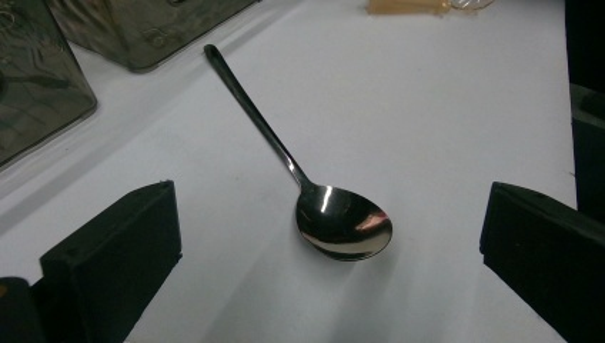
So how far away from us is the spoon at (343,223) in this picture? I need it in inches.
5.2 inches.
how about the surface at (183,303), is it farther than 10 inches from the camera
No.
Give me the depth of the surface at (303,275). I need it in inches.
5.2 inches.
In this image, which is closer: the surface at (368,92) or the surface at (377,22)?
The surface at (368,92).
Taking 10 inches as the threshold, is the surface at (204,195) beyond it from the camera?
No.
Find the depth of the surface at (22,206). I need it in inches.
5.4 inches.
